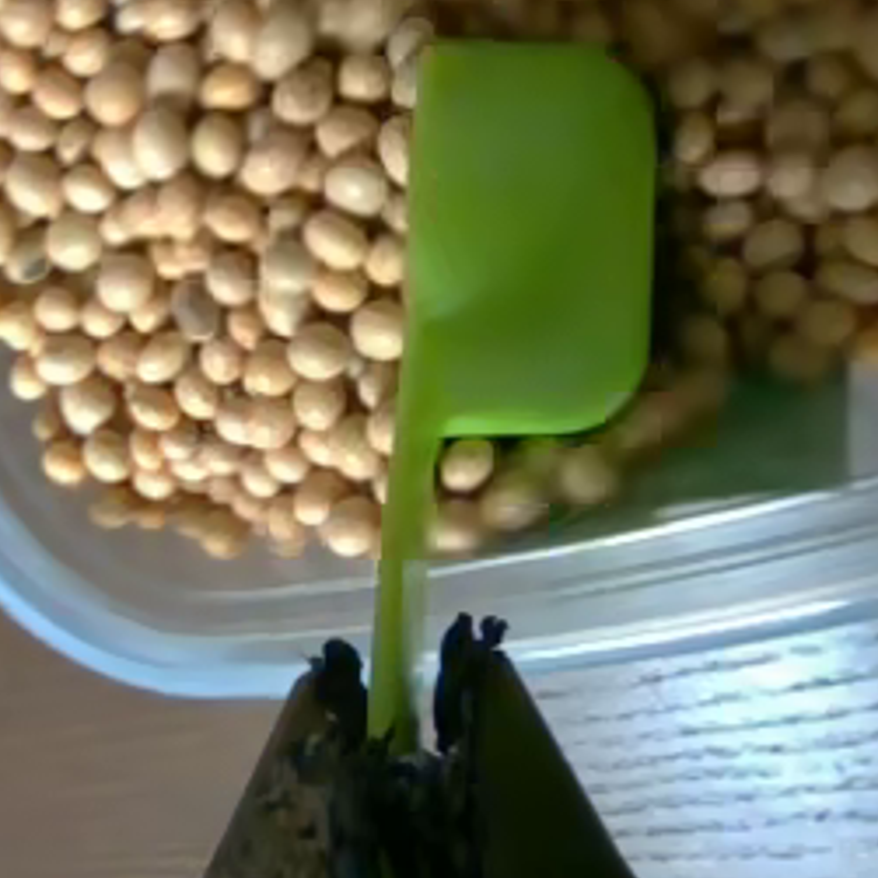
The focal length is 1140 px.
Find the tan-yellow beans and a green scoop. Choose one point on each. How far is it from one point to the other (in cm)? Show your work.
Tan-yellow beans: pixel (169, 176), depth ≈ 13.4 cm
Green scoop: pixel (526, 239), depth ≈ 11.1 cm
Offset across the image ≈ 4.0 cm
Depth offset = 13.4 - 11.1 = 2.3 cm
Straight-line distance = √(offset across the image² + depth offset²) = √(4.0² + 2.3²) = 4.6 cm
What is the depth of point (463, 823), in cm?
6.9
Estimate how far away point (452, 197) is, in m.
0.11
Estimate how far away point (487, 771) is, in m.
0.07
